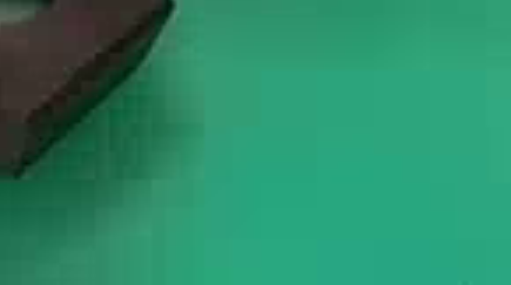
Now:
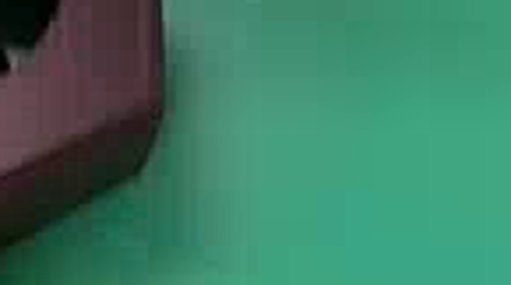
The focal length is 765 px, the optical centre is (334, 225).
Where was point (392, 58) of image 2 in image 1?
[292, 49]
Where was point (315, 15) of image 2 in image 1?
[226, 10]
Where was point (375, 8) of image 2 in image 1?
[278, 6]
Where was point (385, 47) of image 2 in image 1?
[286, 39]
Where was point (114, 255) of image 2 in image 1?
[49, 209]
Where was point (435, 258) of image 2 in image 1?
[323, 219]
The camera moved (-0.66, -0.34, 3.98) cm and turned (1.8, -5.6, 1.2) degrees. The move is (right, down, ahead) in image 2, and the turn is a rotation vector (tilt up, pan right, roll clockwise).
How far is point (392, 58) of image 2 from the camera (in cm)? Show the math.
Match in image 1: (292, 49)
Lens distortion: small
Corrected for the turn = (292, 49) rotated by (-1.8, 5.6, -1.2) degrees = (363, 74)
Shift in x = 363 - 392 = -29 px
Pixels from centre = 363 - 334 = 29 px
Depth = (focal length × move right - pixels from centre × move ahead) / shift = (765 × (-0.66) - 29 × 3.98) / (-29) = (-504.9 - 115.42) / (-29) = -620.32 / (-29) = 21.4 cm
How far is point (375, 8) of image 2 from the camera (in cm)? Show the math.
Match in image 1: (278, 6)
Lens distortion: small
Corrected for the turn = (278, 6) rotated by (-1.8, 5.6, -1.2) degrees = (349, 33)
Shift in x = 349 - 375 = -26 px
Pixels from centre = 349 - 334 = 15 px
Depth = (focal length × move right - pixels from centre × move ahead) / shift = (765 × (-0.66) - 15 × 3.98) / (-26) = (-504.9 - 59.7) / (-26) = -564.6 / (-26) = 21.7 cm
